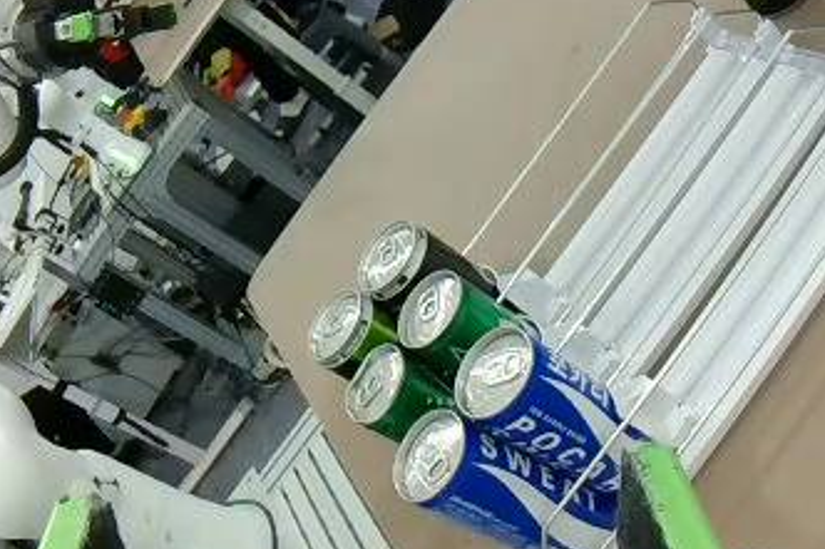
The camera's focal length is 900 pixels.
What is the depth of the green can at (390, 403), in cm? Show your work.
True span ≈ 4.4 cm
Edge pixels: (371, 428), (419, 368)
Span in pixels = √((419 - 371)² + (428 - 368)²) = 77 px
Distance = focal length · true span / span in pixels = 900 · 4.4 / 77 = 51.4 cm
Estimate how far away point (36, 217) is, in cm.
290.1
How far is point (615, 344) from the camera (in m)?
0.590
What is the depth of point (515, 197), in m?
0.778
